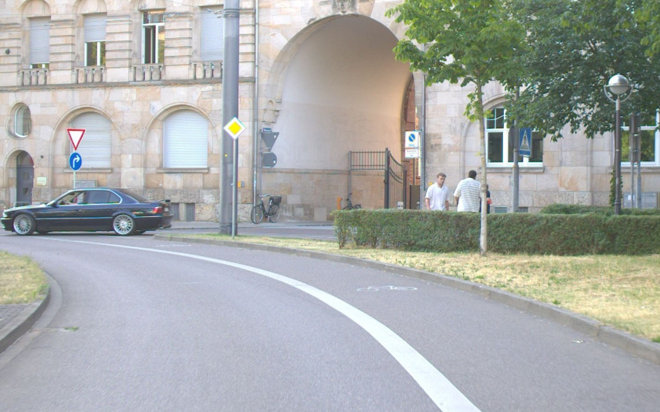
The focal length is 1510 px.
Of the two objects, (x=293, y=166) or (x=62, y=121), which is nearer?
(x=293, y=166)

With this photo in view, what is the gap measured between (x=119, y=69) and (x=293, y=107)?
8.58 meters

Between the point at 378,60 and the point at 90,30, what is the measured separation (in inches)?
471

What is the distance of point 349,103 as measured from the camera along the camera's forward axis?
62.4 m

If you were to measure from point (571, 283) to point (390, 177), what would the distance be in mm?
41993

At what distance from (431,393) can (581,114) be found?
21605 mm

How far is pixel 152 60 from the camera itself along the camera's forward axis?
200 feet

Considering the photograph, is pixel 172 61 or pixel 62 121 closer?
pixel 62 121

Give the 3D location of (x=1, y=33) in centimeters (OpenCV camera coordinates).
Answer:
(-1474, -767, 6794)

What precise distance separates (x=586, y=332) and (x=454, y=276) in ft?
34.0

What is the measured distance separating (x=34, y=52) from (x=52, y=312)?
45.2 m

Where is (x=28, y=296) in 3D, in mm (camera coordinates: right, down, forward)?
(-4597, 1373, 23191)

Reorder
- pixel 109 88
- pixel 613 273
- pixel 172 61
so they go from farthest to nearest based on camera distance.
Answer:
1. pixel 172 61
2. pixel 109 88
3. pixel 613 273

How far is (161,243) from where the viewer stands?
43.5m

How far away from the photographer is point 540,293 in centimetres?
2246

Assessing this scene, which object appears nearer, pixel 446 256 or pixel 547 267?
pixel 547 267

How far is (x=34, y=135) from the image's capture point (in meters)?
64.4

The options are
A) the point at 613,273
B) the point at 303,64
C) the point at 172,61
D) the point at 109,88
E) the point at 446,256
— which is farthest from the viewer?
the point at 172,61

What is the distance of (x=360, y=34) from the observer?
58893mm

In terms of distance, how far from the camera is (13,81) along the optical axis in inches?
2543

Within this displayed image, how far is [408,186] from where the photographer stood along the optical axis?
2483 inches

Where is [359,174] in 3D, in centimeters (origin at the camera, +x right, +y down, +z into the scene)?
(123, -131, 6330)

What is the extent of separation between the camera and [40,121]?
212 feet
